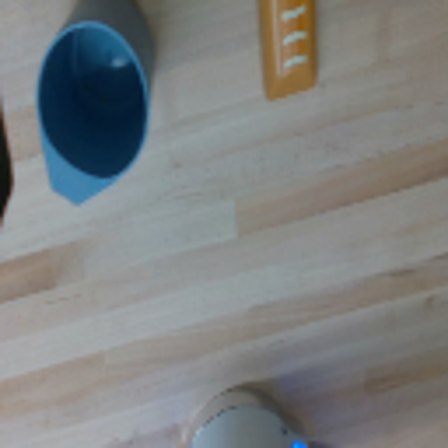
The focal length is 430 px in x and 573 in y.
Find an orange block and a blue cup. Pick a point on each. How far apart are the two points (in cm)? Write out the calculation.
Orange block: pixel (292, 43), depth ≈ 38.0 cm
Blue cup: pixel (92, 106), depth ≈ 40.3 cm
Gap in the image plane ≈ 18.5 cm
Depth gap = 40.3 − 38.0 = 2.3 cm
Straight-line distance = √(gap in the image plane² + depth gap²) = √(18.5² + 2.3²) = 18.6 cm
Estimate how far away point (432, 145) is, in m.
0.455
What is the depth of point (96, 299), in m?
0.475
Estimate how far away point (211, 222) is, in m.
0.459
